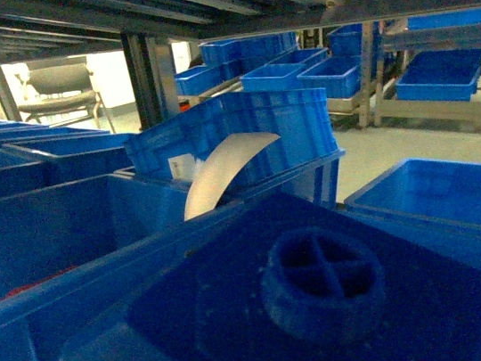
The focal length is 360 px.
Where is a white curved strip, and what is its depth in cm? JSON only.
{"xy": [219, 171], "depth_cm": 55.9}
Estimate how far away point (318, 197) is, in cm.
87.3
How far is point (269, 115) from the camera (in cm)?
69.9
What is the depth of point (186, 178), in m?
0.711
